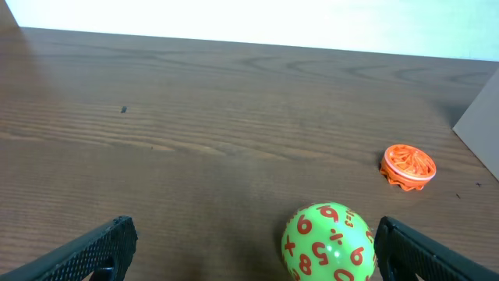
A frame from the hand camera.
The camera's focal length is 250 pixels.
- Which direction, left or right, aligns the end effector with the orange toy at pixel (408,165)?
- It's right for the orange toy at pixel (408,165).
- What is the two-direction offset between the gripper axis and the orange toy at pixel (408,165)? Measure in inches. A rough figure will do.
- To line the gripper up with the orange toy at pixel (408,165) in its own frame, it should move 7 inches to the right and 3 inches down.
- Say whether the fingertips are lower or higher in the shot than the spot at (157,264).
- The fingertips are higher in the shot.
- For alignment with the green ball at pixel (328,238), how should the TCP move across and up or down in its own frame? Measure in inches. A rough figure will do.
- The gripper should go 2 inches to the right and 2 inches down.
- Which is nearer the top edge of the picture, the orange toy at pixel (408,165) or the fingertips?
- The orange toy at pixel (408,165) is nearer the top of the picture than the fingertips.
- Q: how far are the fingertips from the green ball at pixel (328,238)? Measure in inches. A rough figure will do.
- 3 inches from the fingertips.
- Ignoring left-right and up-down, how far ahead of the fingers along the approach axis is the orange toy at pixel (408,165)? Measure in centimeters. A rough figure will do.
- About 16 centimeters, forward only.
